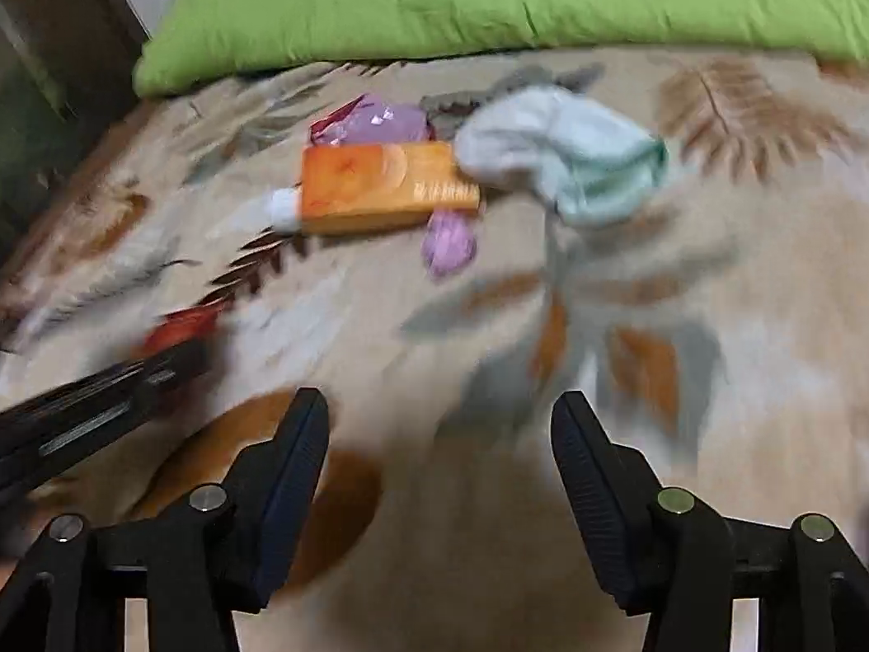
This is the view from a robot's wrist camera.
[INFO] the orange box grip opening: 48 mm
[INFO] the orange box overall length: 97 mm
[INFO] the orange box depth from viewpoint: 273 mm
